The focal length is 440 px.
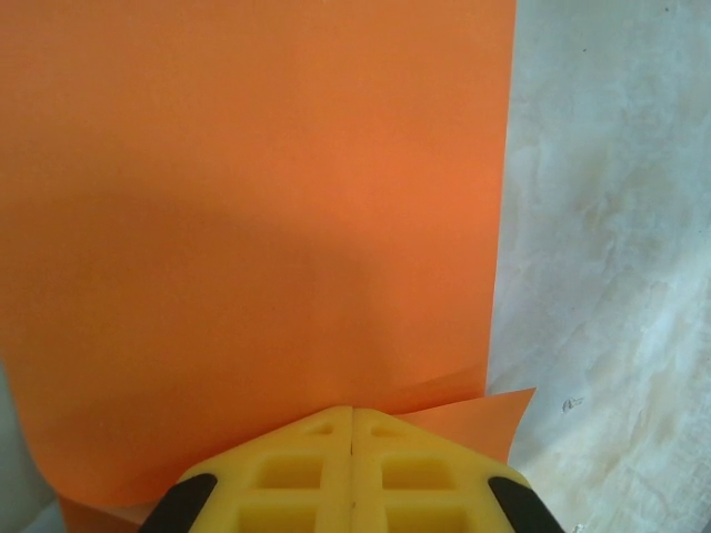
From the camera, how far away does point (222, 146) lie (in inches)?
2.68

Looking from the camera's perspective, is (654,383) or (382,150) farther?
(654,383)

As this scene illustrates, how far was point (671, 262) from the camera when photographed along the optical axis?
18.6cm

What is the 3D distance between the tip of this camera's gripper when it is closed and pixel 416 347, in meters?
0.024

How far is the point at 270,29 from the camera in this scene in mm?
68

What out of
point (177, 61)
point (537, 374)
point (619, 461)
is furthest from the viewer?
point (619, 461)

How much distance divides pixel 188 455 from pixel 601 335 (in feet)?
0.485

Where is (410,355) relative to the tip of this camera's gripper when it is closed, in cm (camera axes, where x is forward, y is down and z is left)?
(0.8, -1.4, -1.4)

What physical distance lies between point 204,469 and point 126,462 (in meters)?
0.015

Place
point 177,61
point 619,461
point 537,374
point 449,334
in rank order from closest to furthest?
point 177,61 → point 449,334 → point 537,374 → point 619,461

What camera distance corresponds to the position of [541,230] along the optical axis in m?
0.123

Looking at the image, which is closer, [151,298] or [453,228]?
[151,298]

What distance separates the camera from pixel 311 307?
0.275ft

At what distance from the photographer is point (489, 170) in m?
0.105

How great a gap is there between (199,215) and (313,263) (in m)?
0.023

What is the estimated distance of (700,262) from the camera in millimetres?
208

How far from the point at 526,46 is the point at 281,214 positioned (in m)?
0.075

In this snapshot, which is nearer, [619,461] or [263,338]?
[263,338]

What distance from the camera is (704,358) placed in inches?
9.59

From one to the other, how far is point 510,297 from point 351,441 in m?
0.068

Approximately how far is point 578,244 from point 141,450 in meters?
0.130

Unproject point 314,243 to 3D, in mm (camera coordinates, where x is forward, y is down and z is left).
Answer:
(82, -5, 6)

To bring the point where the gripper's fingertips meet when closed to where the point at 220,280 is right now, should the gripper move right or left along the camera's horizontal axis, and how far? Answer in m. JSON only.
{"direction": "left", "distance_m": 0.022}

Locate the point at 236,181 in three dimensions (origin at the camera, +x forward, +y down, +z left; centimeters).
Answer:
(7.1, -1.4, 1.8)

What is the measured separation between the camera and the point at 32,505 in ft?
0.205

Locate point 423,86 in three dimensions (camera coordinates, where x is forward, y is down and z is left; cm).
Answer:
(8.8, -3.7, -1.5)

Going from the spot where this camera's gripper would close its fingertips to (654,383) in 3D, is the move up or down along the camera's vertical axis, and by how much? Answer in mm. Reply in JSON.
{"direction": "down", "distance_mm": 19}
